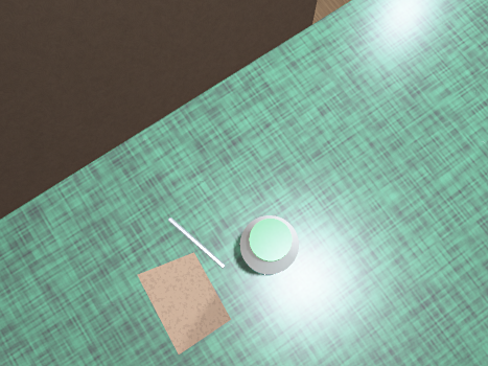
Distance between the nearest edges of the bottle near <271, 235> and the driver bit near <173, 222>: 0.8 inches
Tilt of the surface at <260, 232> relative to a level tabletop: 0°
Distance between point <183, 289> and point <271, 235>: 5.1 inches
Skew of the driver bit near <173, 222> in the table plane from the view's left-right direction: 41°
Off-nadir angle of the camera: 16°
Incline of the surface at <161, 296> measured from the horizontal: 48°
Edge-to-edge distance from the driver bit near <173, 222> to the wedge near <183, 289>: 0.3 inches
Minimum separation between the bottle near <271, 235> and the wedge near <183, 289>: 1.6 inches
